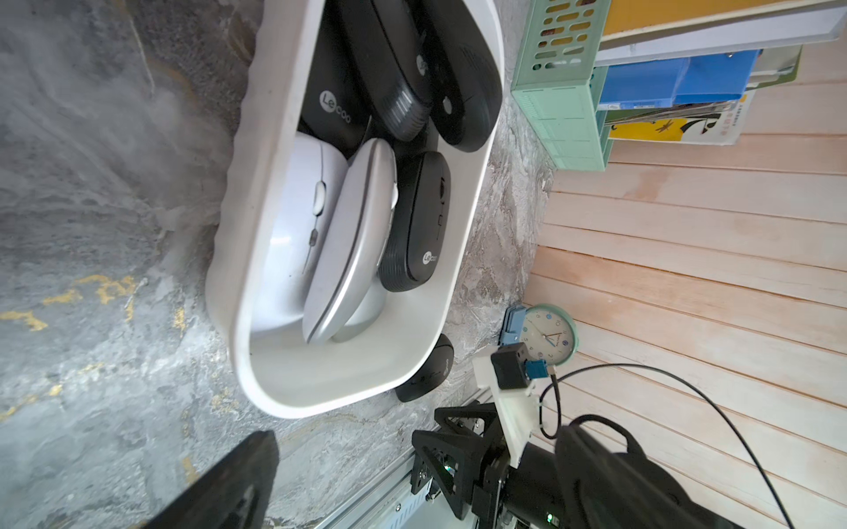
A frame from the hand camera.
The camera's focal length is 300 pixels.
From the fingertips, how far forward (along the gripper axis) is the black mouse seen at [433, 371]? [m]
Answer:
0.184 m along the approach axis.
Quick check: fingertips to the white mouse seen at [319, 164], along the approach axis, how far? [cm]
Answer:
8.3 cm from the fingertips.
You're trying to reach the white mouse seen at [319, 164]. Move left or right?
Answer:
Hmm, left.
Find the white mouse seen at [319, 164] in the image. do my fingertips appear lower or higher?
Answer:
In the image, the fingertips appear lower than the white mouse seen at [319, 164].
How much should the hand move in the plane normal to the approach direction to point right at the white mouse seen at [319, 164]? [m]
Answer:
To center the white mouse seen at [319, 164] on the tool axis, the gripper moves 0.045 m to the left and 0.067 m up.
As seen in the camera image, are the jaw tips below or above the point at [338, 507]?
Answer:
The jaw tips appear above the point at [338, 507] in the camera image.
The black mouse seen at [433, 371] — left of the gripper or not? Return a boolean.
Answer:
False
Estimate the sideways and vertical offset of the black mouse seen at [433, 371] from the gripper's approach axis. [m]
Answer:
You'd move 0.020 m to the right and 0.154 m down.
